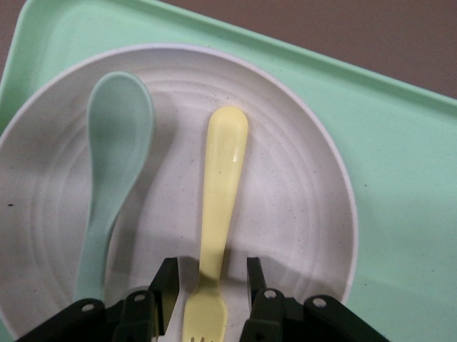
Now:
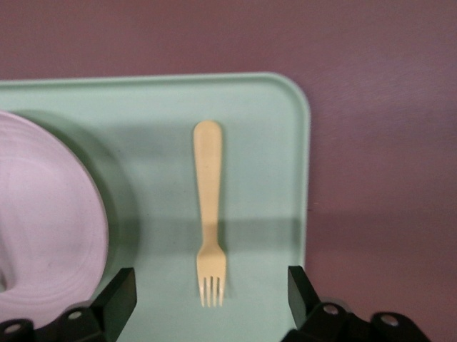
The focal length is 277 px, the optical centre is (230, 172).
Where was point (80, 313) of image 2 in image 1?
on the gripper
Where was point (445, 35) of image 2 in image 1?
out of view
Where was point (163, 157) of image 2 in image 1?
[427, 215]
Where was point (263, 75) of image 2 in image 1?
out of view
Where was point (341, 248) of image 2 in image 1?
out of view
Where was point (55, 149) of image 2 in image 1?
[283, 152]
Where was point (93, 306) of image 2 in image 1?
on the gripper
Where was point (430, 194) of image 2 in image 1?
out of view
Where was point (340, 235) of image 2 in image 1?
out of view
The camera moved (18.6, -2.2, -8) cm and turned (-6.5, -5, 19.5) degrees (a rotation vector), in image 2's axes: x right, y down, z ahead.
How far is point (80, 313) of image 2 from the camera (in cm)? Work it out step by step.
Same point in image 1: it moves with the camera, so can't triangulate
Estimated depth: about 10.5 cm
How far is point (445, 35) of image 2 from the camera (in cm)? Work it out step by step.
Same point in image 1: out of view, so can't triangulate
Estimated depth: about 19.8 cm
